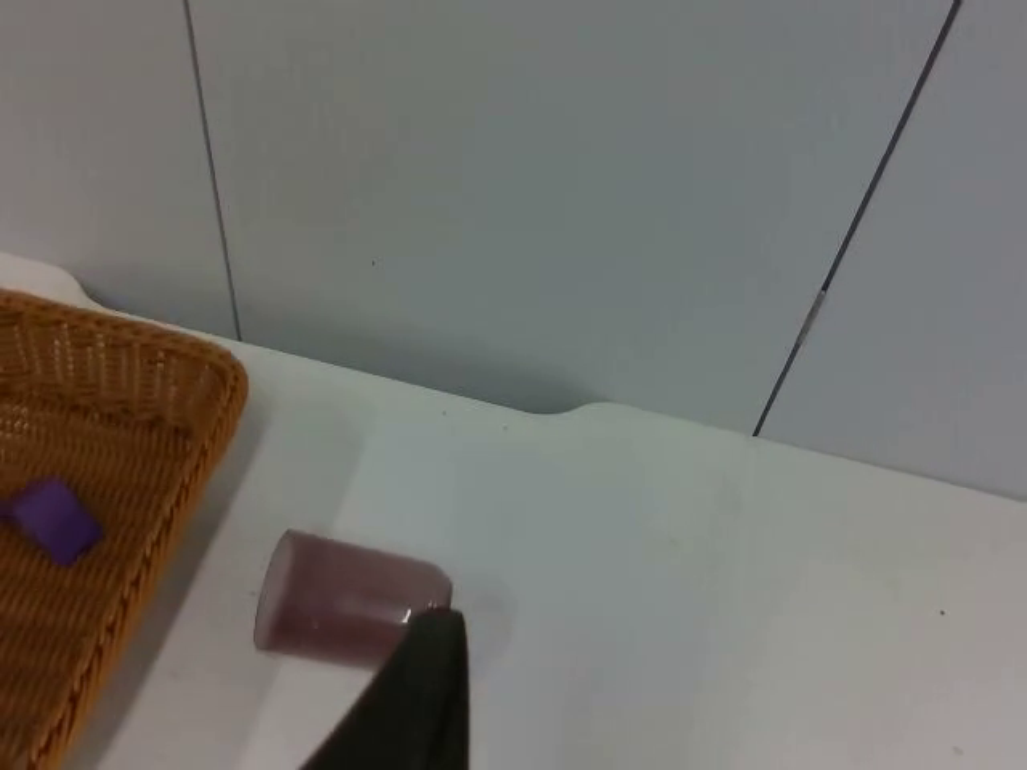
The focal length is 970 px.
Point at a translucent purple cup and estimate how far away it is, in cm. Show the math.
Position in the image: (340, 602)
Edges: (340, 661), (367, 549)
Size in the image = √((367 − 340)² + (661 − 549)²) = 115 px
Physical size ≈ 6.3 cm
Distance from the camera = focal length × physical size / size in the image = 970 × 6.3 / 115 = 53.1 cm
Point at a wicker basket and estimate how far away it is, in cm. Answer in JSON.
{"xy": [122, 408], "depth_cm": 65.2}
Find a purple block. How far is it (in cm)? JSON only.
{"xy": [48, 512], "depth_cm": 56.0}
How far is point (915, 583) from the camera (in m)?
0.653
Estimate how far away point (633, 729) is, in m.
0.559
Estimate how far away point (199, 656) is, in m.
0.559
